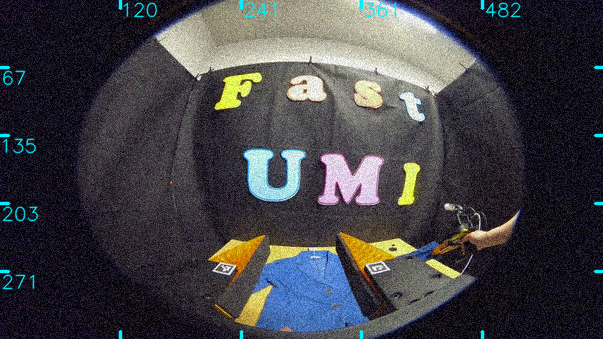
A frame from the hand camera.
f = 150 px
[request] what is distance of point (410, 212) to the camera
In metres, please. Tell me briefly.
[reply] Approximately 0.752 m.
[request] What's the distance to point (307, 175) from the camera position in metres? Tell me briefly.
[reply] Estimated at 0.780 m.
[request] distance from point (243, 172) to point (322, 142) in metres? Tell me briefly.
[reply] Just about 0.459 m.
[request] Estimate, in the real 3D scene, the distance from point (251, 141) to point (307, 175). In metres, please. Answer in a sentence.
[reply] They're about 0.366 m apart.
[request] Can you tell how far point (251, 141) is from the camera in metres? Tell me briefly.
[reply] About 0.775 m from the camera.
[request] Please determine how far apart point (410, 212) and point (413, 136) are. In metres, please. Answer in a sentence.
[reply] They're about 0.545 m apart.
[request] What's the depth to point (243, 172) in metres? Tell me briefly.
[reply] Estimated at 0.780 m.
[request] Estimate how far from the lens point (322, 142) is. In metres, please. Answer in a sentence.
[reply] Its depth is about 0.770 m.
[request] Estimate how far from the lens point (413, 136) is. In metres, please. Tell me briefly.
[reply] About 0.735 m from the camera.
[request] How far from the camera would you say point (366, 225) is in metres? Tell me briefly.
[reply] Approximately 0.780 m.
